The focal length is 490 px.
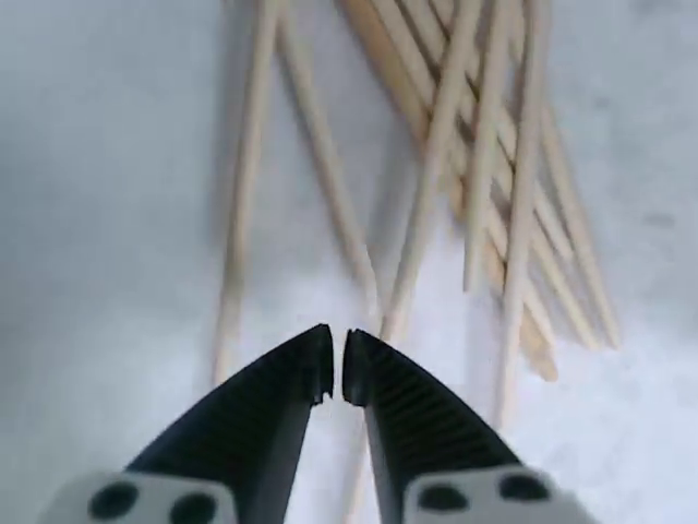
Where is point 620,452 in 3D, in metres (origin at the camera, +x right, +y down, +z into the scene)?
(0.099, 0.072, 0.187)

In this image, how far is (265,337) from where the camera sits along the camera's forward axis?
0.490 feet

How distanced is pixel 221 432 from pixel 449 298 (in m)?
0.089

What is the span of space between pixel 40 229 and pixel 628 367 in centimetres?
19.3

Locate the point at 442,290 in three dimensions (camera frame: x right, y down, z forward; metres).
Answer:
(0.026, 0.009, 0.157)

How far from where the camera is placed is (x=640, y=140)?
15.8 cm

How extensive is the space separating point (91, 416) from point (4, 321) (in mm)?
35

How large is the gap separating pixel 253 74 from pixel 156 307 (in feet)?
0.230

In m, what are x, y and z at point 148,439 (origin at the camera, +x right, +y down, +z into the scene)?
(-0.064, 0.053, 0.149)

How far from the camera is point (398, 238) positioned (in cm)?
15.0

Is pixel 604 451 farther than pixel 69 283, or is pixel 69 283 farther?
pixel 604 451

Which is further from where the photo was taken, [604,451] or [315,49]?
[604,451]

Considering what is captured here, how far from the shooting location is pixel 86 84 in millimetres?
125

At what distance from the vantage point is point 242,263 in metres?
0.143

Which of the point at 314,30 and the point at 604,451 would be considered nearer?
the point at 314,30

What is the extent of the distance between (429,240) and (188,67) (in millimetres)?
83

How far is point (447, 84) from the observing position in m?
0.142

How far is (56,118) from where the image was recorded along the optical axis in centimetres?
12.5

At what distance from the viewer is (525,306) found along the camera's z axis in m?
0.164

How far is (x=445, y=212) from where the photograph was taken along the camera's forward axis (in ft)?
0.497

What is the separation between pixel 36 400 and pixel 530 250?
154 millimetres
